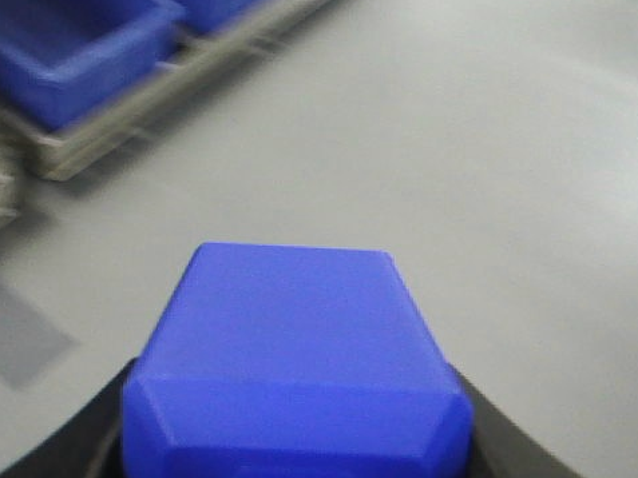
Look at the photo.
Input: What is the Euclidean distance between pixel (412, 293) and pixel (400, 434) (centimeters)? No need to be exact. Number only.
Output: 146
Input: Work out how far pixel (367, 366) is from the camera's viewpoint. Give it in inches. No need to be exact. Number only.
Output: 4
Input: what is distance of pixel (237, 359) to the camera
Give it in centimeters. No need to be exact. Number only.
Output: 9
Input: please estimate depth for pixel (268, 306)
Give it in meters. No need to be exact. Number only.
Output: 0.11
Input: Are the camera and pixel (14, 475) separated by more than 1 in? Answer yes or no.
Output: yes
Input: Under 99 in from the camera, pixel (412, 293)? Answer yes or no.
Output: yes
